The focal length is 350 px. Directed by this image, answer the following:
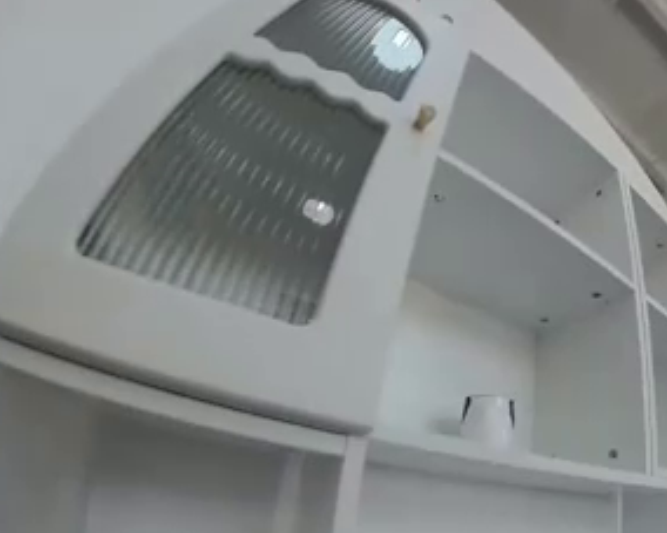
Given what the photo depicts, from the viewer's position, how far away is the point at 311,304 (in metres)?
0.274

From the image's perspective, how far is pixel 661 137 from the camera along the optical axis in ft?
12.689

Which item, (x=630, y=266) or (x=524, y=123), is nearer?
(x=630, y=266)

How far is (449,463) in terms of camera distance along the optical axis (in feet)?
1.048

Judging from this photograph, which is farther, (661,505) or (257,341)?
(661,505)

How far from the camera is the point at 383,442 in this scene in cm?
25.5

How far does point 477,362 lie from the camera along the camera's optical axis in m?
0.565

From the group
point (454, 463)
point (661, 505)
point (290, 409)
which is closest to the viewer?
point (290, 409)

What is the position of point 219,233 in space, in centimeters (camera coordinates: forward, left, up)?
(29.1, 8.5, 2.6)

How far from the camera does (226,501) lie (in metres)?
0.395

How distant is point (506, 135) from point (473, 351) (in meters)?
0.444

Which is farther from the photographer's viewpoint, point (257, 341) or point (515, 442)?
point (515, 442)

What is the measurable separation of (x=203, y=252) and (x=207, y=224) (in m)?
0.025

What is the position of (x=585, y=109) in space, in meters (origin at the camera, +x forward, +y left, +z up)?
(1.320, -1.015, 0.787)

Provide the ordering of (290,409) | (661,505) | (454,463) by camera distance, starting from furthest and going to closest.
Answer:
(661,505) > (454,463) > (290,409)

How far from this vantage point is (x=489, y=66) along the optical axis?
58.7 centimetres

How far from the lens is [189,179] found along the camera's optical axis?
1.014 feet

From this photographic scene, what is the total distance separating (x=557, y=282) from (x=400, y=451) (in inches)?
15.40

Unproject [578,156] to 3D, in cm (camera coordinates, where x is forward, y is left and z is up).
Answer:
(62.6, -47.0, 26.3)

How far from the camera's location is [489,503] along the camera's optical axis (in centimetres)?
43.9

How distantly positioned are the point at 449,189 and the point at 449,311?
248 millimetres

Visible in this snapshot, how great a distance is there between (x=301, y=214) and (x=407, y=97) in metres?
0.217

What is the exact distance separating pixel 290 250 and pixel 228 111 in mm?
158
